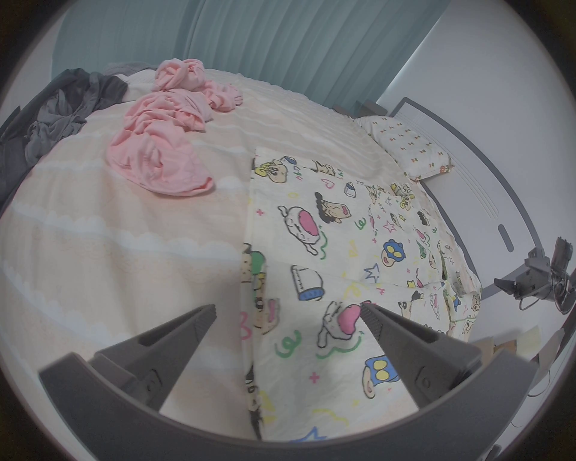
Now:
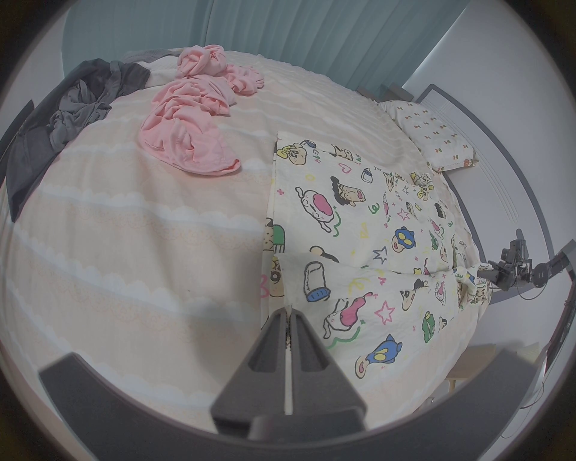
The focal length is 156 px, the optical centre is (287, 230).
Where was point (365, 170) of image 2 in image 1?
[348, 185]
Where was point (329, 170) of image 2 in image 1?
[313, 186]
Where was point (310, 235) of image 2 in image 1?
[295, 260]
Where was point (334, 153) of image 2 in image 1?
[315, 169]
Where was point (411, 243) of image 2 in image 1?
[401, 255]
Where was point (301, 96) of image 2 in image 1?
[280, 113]
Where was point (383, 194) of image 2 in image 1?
[368, 208]
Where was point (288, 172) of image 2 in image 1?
[268, 190]
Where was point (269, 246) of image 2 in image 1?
[248, 277]
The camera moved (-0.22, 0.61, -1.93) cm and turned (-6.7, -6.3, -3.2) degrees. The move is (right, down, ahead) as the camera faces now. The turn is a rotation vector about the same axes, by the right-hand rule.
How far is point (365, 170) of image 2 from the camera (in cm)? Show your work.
Match in image 1: (348, 185)
Lens distortion: too large to triangulate
Depth by eye ~ 24.5 cm
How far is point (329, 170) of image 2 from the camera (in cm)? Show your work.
Match in image 1: (313, 186)
Lens distortion: small
With the camera's turn undone = (313, 186) rotated by (6.7, 6.3, 3.2) degrees = (336, 166)
Parallax in x = 336 - 329 = 7 px, too small to triangulate
Depth by eye ~ 20.7 cm
